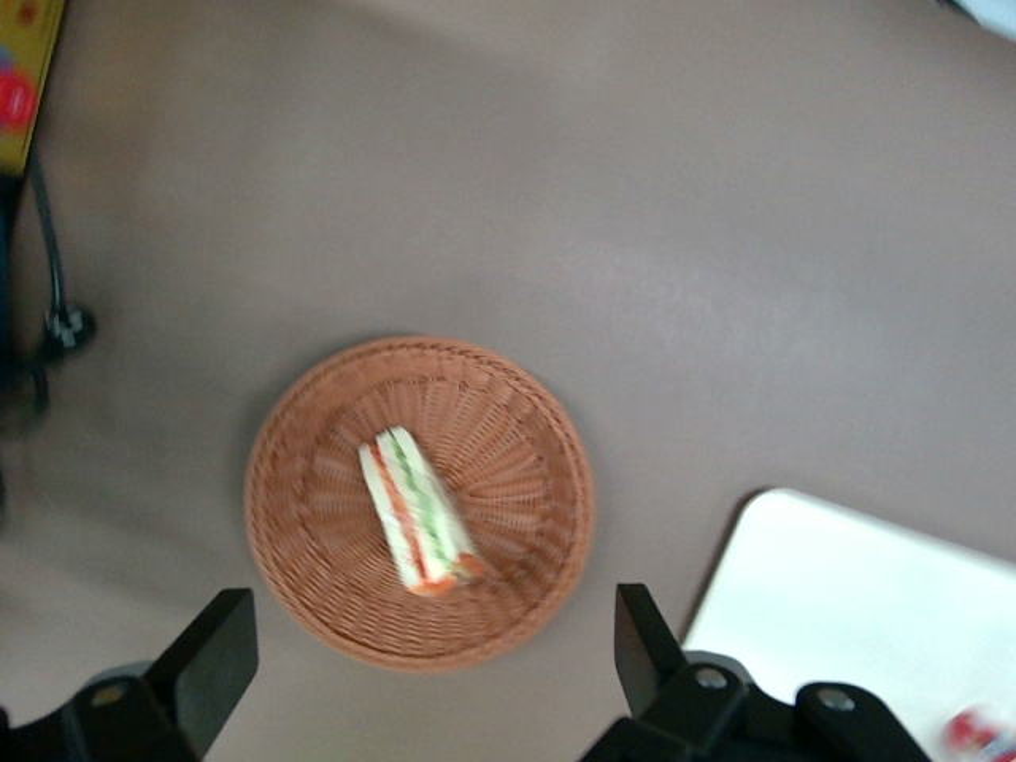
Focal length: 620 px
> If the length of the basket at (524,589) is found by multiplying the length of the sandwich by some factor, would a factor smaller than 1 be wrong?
Yes
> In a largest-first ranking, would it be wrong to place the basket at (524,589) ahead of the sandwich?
No
